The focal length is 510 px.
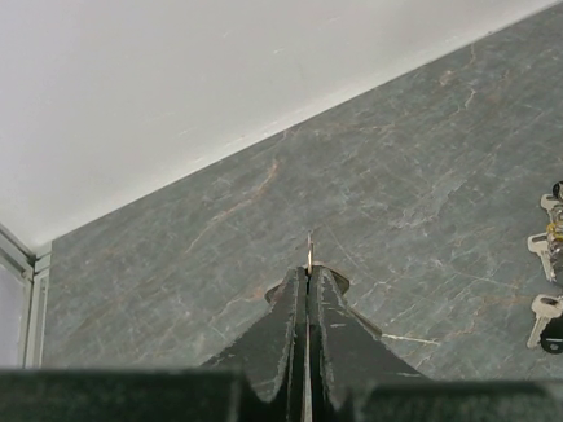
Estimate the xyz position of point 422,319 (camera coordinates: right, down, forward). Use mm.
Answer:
(129, 99, 455)

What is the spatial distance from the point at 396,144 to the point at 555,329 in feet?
0.999

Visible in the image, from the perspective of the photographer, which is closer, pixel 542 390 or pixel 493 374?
pixel 542 390

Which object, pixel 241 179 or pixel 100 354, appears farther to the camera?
pixel 241 179

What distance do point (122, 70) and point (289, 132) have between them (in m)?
0.235

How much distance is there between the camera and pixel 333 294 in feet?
0.407

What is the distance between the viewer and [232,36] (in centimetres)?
67.5

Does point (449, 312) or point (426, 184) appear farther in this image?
point (426, 184)

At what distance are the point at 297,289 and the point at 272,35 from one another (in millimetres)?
615

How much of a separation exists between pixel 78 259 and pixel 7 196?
13.9cm

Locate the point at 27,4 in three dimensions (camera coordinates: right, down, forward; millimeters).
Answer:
(-287, -234, 593)

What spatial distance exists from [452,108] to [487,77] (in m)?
0.075

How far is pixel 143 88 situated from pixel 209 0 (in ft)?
0.470

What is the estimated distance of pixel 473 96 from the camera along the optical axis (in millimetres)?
648

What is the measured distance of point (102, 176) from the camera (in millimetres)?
743

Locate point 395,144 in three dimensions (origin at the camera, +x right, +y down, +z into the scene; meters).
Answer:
(0.144, -0.084, 0.634)

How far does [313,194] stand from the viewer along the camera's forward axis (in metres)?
0.623

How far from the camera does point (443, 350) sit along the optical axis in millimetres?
428

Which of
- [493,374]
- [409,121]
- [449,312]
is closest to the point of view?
[493,374]

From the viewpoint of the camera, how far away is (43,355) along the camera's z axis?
0.598 m

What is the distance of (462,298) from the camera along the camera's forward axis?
45.5 centimetres

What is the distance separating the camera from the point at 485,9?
74.2 cm

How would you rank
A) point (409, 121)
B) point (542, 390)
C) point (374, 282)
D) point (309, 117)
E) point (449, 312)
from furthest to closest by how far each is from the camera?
point (309, 117) → point (409, 121) → point (374, 282) → point (449, 312) → point (542, 390)
